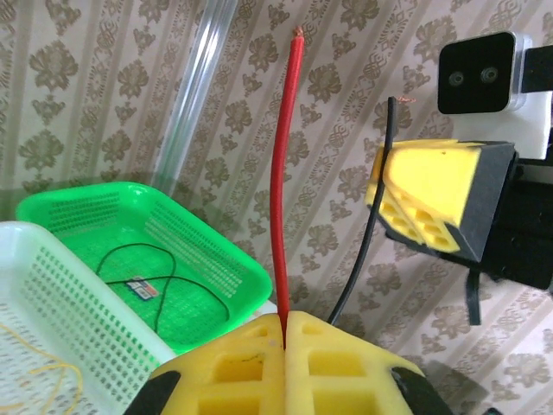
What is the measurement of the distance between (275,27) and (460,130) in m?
0.54

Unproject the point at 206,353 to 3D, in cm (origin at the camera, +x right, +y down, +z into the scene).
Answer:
(-1.5, 3.1, 7.1)

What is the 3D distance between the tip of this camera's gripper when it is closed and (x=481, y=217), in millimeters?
110

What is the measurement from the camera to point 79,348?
1.371ft

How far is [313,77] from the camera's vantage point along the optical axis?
0.63m

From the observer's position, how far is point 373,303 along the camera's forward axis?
67.3 centimetres

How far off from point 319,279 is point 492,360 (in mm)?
343

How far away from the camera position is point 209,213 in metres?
0.80

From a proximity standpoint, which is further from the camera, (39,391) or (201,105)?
(201,105)

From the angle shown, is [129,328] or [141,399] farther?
[129,328]

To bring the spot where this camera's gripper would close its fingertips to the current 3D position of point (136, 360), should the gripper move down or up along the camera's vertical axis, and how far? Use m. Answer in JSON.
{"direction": "down", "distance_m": 0.142}

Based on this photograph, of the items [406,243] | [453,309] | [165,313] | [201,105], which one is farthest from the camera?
[201,105]

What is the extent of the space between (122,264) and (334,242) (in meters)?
0.41

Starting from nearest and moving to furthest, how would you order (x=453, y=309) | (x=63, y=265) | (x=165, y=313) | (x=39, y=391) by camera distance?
1. (x=39, y=391)
2. (x=63, y=265)
3. (x=165, y=313)
4. (x=453, y=309)

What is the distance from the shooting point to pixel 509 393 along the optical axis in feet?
1.97

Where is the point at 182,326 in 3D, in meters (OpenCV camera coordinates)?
(-0.159, 0.194, 0.550)

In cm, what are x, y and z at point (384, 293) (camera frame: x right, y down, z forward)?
(20.5, 16.8, 65.9)

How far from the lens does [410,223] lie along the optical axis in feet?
0.53

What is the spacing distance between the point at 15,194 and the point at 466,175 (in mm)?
630

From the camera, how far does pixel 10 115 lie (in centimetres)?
46.2

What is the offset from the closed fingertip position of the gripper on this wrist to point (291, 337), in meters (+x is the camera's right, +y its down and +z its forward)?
(0.001, -0.005, -0.017)

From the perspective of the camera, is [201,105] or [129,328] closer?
[129,328]

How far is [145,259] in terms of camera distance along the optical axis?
0.64 meters

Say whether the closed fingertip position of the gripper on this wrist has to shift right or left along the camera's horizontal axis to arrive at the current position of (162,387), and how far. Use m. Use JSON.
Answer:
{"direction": "left", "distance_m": 0.023}

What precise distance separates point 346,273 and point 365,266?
1.69 inches

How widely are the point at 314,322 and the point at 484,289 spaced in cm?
62.1

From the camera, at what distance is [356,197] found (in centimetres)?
64.4
